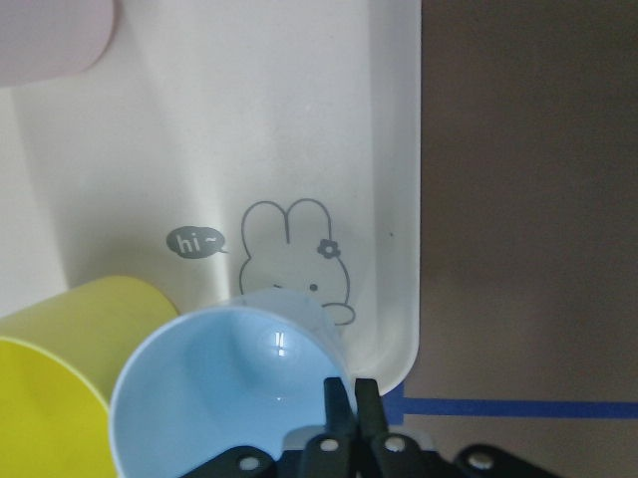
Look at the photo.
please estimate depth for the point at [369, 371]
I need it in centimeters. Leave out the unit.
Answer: 23.0
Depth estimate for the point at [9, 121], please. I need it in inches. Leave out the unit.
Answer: 8.1
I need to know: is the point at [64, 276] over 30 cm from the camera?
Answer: no
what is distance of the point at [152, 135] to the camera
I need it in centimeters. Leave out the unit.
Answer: 20.4
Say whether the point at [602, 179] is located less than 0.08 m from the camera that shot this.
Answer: no
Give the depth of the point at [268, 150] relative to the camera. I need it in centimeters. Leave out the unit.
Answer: 20.2
